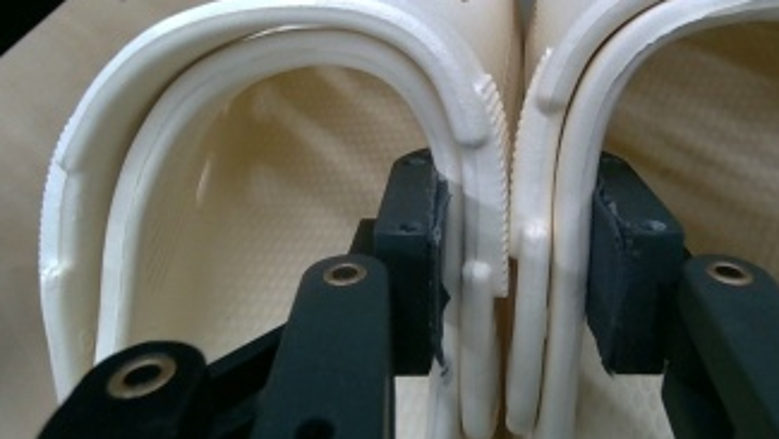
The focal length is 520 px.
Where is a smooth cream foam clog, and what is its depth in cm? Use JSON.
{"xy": [391, 20], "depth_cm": 8.7}
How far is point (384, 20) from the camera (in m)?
0.087
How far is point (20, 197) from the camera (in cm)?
29.4
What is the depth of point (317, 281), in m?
0.069
